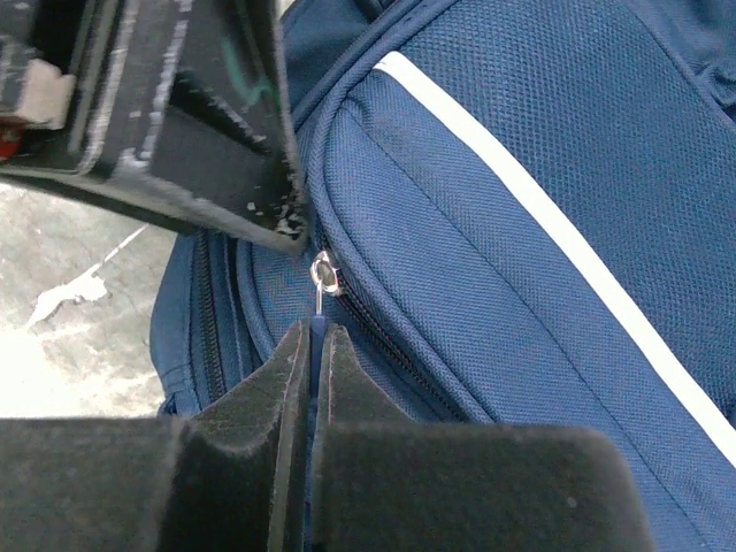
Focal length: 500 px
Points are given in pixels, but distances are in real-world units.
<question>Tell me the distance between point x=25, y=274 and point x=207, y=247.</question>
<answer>About 9.8 cm</answer>
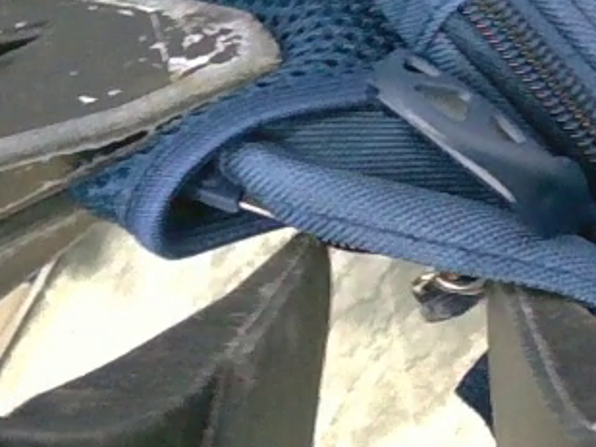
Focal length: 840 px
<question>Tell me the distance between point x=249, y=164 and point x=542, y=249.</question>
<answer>About 4.8 cm</answer>
